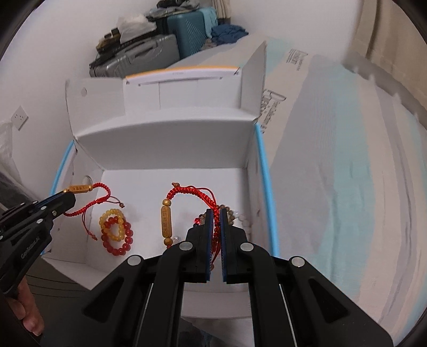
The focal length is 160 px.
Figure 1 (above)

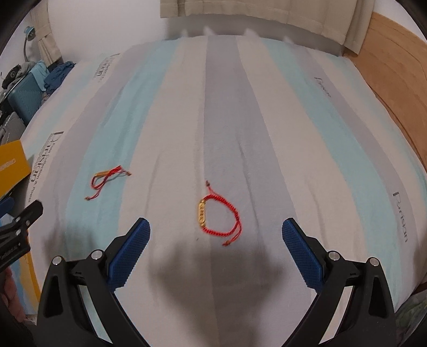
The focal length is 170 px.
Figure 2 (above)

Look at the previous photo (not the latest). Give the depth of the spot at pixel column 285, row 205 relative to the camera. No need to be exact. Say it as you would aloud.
Eleven inches.

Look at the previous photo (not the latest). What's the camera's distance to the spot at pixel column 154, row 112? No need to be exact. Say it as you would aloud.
Seventeen inches.

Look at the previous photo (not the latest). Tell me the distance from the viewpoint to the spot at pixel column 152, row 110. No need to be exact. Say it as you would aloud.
Seventeen inches.

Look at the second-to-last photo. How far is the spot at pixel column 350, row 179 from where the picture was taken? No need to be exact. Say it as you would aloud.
Twelve inches.

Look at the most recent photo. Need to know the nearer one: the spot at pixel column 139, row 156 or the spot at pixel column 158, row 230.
The spot at pixel column 158, row 230.

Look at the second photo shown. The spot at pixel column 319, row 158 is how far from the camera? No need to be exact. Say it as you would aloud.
Twelve inches.

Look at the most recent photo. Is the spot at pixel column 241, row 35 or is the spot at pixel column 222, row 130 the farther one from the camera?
The spot at pixel column 241, row 35.

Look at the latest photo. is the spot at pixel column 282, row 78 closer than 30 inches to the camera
Yes.

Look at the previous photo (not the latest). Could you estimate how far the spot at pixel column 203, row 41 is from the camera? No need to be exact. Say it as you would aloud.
Thirty inches.

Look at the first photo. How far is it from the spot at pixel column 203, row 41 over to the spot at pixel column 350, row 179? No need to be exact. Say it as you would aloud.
Forty-one inches.

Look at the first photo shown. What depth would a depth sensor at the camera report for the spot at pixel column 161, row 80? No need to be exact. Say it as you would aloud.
Fifteen inches.

